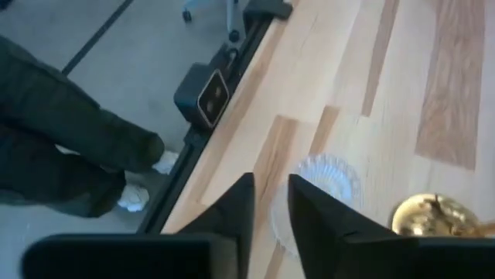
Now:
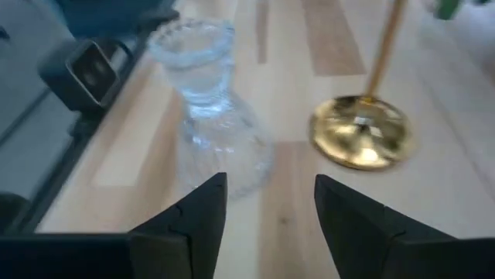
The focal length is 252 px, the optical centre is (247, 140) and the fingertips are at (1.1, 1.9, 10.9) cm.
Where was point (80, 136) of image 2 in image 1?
[192, 148]
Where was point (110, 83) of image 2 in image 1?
[223, 102]
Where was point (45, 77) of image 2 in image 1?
[178, 104]
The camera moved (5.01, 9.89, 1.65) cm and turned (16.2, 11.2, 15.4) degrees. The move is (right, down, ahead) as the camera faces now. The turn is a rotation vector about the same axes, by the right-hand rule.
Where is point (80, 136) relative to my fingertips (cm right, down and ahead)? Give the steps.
In image 1: (192, 148)
Lens distortion: small
With the camera's turn undone = (192, 148) rotated by (-16.2, -11.2, -15.4) degrees = (148, 248)
Parallax in y = 248 - 136 = 112 px
Pixels from centre = 248 - 140 = 108 px
Depth = (focal length * move down - pixels from centre * move ahead) / parallax = (252 * 9.89 - 108 * 1.65) / 112 = (2492.28 - 178.2) / 112 = 2314.08 / 112 = 20.7 cm
Right of the camera ≈ -14.0 cm
Down from the camera ≈ -0.3 cm
Offset = (right, down, depth) - fingertips = (-14.0, -0.3, 20.7) - (1.1, 1.9, 10.9) = (-15.1, -2.2, 9.8) cm
Would the fingertips close on that exact spot? no
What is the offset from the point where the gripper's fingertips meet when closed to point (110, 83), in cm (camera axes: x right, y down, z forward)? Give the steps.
In image 1: (223, 102)
Lens distortion: small
With the camera's turn undone = (223, 102) rotated by (-16.2, -11.2, -15.4) degrees = (172, 188)
Parallax in y = 188 - 83 = 105 px
Pixels from centre = 188 - 140 = 48 px
Depth = (focal length * move down - pixels from centre * move ahead) / parallax = (252 * 9.89 - 48 * 1.65) / 105 = (2492.28 - 79.2) / 105 = 2413.08 / 105 = 23.0 cm
Right of the camera = (x - centre x) * depth / focal length = (110 - 247) * 23.0 / 252 = -12.5 cm
Down from the camera = (y - centre y) * depth / focal length = (83 - 140) * 23.0 / 252 = -5.2 cm
Offset = (right, down, depth) - fingertips = (-12.5, -5.2, 23.0) - (1.1, 1.9, 10.9) = (-13.6, -7.1, 12.1) cm
Would the fingertips close on that exact spot? no
